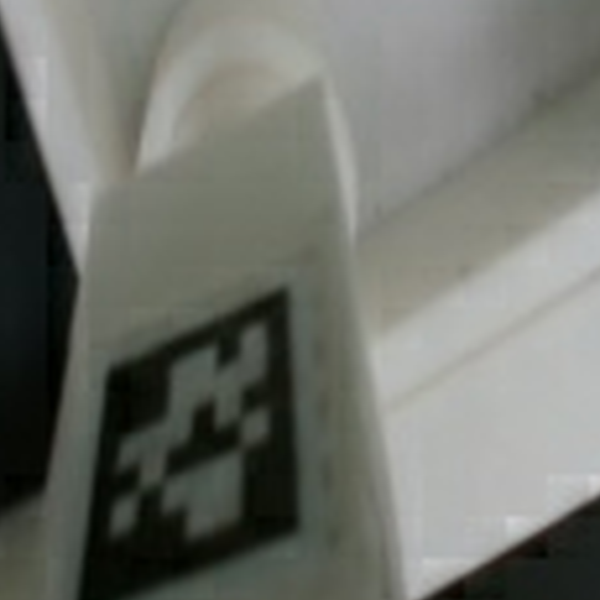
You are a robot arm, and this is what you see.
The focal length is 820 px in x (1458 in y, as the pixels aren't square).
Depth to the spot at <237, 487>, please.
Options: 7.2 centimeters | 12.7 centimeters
7.2 centimeters
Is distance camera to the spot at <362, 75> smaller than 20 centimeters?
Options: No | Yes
Yes
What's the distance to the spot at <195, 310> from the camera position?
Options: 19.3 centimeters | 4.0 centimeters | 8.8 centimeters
8.8 centimeters
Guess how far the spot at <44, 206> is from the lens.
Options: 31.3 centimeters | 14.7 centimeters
14.7 centimeters
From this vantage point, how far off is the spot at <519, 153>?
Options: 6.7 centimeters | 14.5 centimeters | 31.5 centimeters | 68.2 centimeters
14.5 centimeters
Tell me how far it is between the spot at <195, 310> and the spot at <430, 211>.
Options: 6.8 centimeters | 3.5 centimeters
6.8 centimeters
